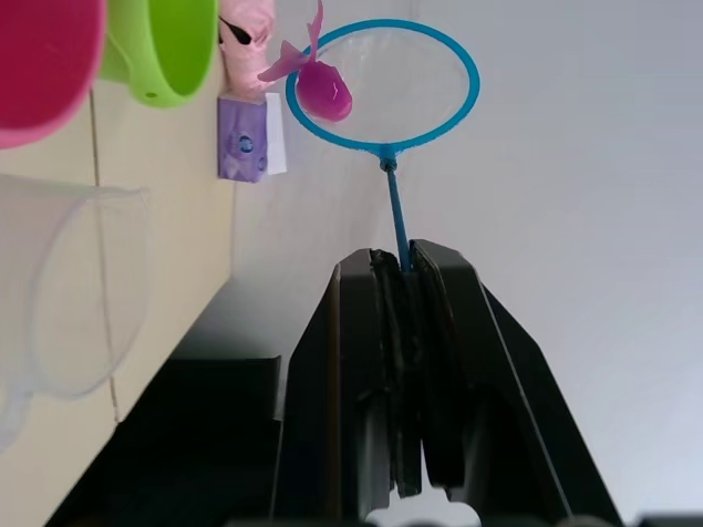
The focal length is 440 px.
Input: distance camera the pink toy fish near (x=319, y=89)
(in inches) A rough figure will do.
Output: 6
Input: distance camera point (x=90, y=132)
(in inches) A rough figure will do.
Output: 12
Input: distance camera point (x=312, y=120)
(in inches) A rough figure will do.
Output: 6
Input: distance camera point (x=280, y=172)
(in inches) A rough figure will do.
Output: 29
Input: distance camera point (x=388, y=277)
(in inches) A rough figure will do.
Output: 3
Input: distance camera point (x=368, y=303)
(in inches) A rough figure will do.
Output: 3
